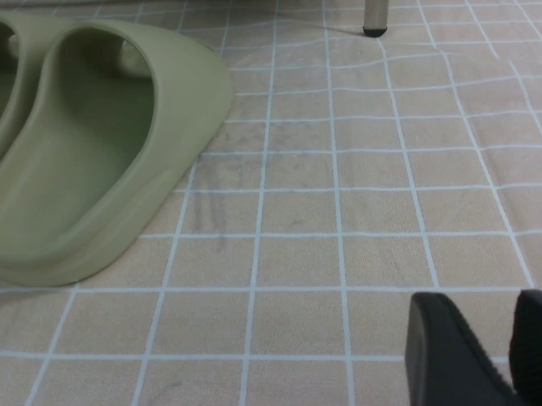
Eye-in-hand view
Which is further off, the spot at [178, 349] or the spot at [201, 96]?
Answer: The spot at [201, 96].
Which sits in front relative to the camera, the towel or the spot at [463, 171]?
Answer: Not in this picture.
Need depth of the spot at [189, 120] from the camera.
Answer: 0.336m.
